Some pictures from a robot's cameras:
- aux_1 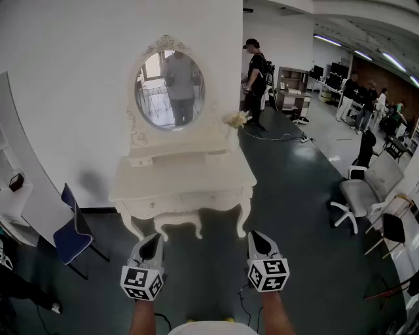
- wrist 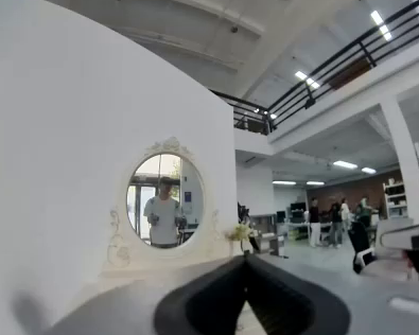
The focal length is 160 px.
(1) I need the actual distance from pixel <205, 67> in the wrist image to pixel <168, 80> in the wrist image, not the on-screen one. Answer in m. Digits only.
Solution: 4.59
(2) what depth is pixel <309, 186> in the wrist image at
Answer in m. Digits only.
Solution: 5.35
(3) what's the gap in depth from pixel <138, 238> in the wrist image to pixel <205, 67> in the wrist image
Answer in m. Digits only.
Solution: 4.11
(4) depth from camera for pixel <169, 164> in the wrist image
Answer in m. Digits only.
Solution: 1.17
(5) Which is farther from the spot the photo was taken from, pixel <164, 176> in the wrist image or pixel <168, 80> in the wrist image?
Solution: pixel <168, 80> in the wrist image
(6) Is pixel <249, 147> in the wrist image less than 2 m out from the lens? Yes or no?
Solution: no
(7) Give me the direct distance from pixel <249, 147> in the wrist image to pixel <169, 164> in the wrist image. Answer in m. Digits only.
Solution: 2.76
